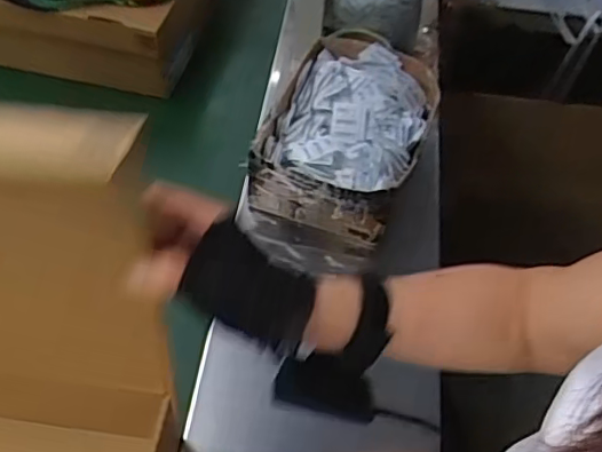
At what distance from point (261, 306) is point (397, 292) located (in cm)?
10.2

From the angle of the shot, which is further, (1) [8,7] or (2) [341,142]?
(1) [8,7]

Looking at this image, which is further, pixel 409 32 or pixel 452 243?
pixel 452 243

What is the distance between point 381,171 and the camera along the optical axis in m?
0.715

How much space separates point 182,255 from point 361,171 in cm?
36.9

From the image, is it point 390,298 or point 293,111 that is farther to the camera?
point 293,111

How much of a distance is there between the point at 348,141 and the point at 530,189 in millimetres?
883

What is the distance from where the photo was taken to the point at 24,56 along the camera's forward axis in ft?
3.003

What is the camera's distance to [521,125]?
131.5cm

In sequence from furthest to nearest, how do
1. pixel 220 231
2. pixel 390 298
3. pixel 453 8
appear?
pixel 453 8 > pixel 390 298 > pixel 220 231

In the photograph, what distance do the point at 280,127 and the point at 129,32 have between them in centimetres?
23.7

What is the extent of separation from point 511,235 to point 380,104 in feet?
3.180

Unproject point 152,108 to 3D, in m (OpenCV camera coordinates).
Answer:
(-0.215, -0.171, 0.951)

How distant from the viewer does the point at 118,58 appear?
0.880 metres

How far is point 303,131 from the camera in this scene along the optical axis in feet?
2.465

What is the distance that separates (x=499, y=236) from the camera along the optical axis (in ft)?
5.334

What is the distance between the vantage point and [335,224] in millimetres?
747

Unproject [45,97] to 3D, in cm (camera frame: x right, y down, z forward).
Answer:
(-52.5, -26.3, 134.2)

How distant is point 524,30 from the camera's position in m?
1.085

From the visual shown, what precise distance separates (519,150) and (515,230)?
0.302 meters

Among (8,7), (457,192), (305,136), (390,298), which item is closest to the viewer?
(390,298)

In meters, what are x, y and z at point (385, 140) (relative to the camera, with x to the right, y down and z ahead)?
(0.096, -0.098, 0.756)

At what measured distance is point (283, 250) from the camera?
816 millimetres
